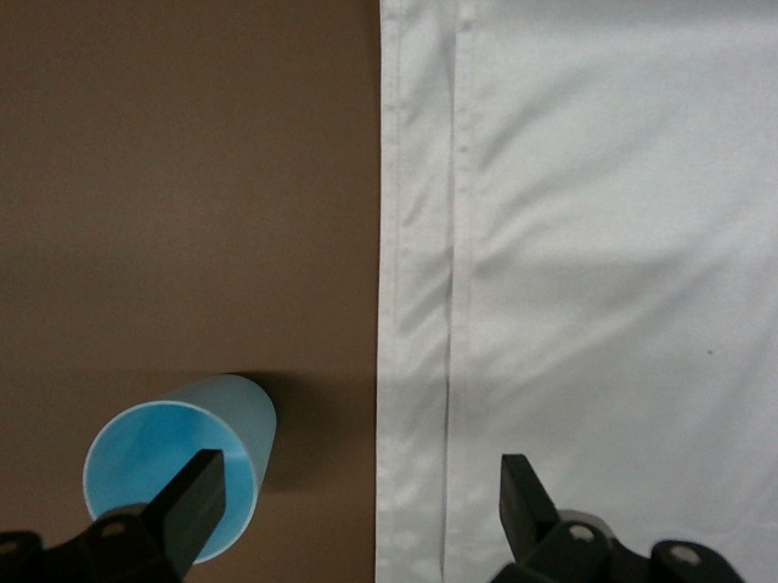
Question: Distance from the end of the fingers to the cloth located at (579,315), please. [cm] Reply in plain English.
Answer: I'd put it at 17.5 cm.

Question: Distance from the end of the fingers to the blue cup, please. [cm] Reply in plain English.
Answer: I'd put it at 8.5 cm.

